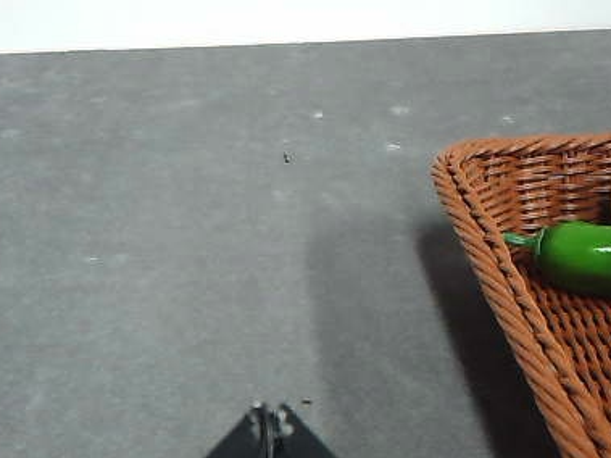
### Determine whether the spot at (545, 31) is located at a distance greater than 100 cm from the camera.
no

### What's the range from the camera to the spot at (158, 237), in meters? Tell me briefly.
The distance from the camera to the spot at (158, 237) is 0.416 m.

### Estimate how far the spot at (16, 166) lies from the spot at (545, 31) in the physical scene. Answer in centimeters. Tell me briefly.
From the spot at (545, 31) to the spot at (16, 166) it is 52.9 cm.

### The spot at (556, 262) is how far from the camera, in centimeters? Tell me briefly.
The camera sees the spot at (556, 262) at a depth of 33.4 cm.

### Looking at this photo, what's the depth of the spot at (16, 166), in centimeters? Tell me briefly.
Relative to the camera, the spot at (16, 166) sits at a depth of 49.8 cm.

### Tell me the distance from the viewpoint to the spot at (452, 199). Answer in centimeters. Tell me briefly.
The spot at (452, 199) is at a depth of 32.6 cm.

